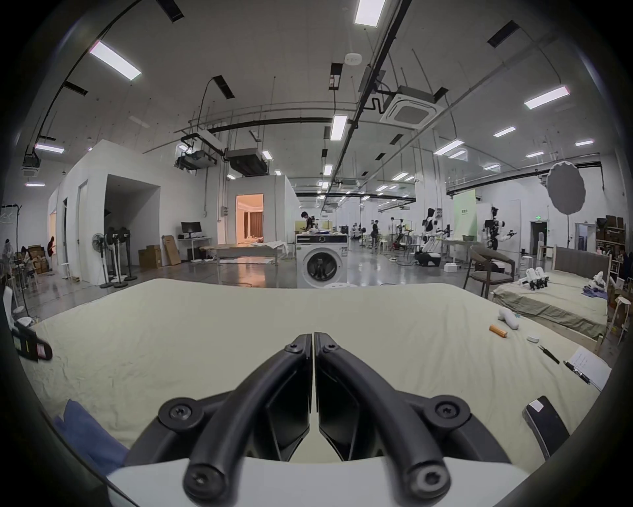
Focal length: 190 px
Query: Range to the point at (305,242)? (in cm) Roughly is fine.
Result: 211
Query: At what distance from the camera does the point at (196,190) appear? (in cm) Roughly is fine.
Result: 572
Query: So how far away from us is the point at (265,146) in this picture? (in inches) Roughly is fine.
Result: 309
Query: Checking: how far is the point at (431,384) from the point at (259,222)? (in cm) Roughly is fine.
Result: 752
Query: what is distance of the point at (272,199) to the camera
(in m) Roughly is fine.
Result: 6.85
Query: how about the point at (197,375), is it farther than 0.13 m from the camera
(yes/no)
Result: Yes.
